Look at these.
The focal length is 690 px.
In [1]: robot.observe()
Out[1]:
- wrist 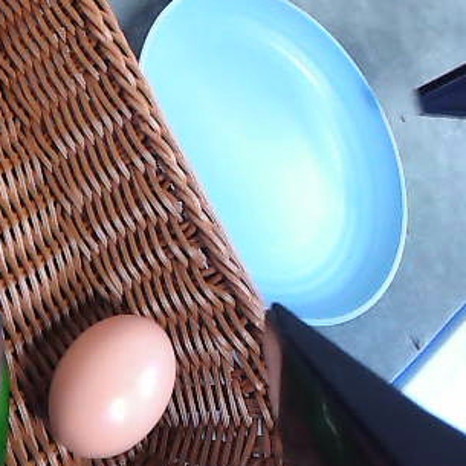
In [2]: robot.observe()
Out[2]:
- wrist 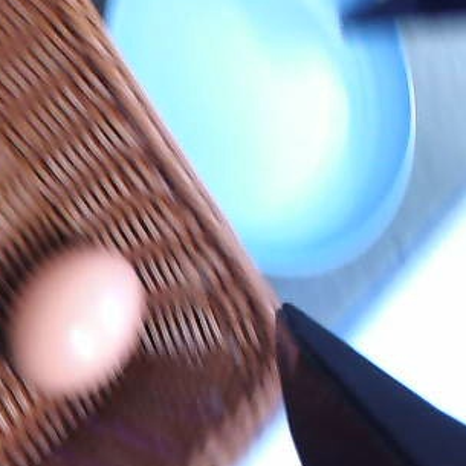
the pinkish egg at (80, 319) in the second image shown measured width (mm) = 57
